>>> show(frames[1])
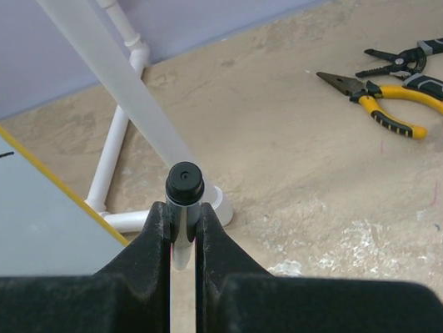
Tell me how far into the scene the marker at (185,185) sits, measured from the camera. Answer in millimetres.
102 millimetres
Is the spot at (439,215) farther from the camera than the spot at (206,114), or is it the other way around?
the spot at (206,114)
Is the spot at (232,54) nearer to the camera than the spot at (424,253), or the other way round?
the spot at (424,253)
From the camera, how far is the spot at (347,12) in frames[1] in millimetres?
554 millimetres
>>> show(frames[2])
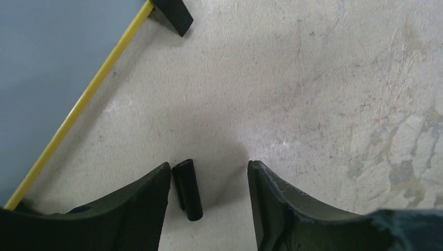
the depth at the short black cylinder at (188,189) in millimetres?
151 millimetres
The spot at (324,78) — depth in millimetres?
162 millimetres
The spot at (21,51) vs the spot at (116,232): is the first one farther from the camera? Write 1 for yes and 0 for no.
1
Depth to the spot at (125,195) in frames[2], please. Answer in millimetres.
88 millimetres
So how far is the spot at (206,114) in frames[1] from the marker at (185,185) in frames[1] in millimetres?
447 millimetres
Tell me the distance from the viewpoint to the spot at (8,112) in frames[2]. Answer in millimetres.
112 millimetres
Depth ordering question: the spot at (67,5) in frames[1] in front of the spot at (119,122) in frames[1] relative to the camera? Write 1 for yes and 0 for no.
1
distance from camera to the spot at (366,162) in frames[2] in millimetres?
179 millimetres
